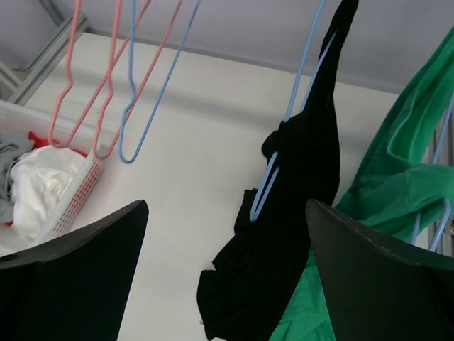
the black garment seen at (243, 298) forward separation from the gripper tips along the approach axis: 0.056 m
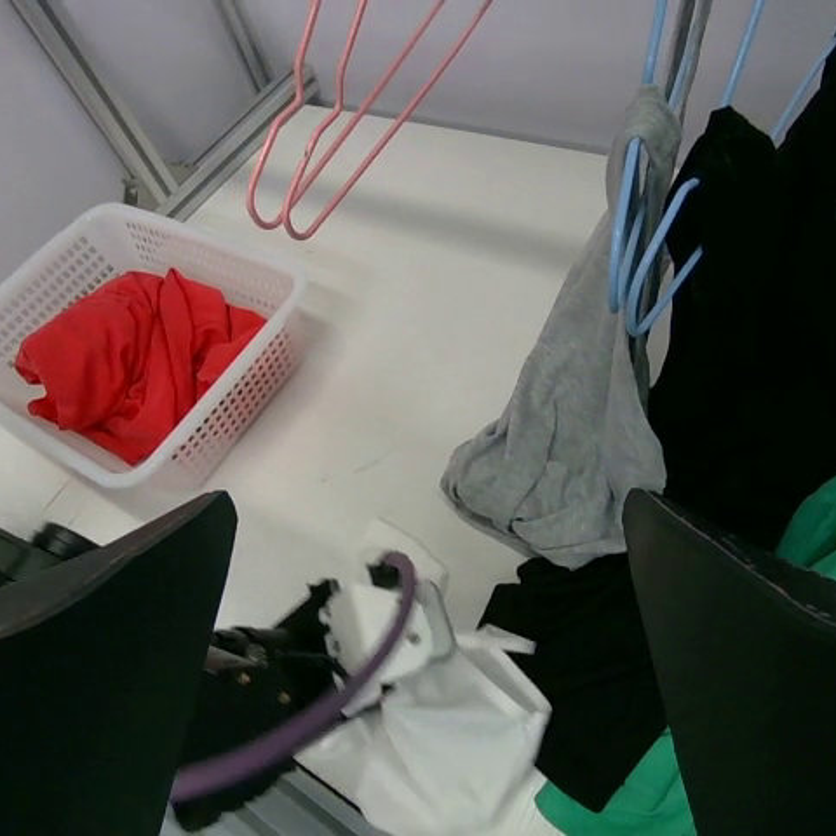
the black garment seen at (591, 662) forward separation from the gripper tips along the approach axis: 0.092 m
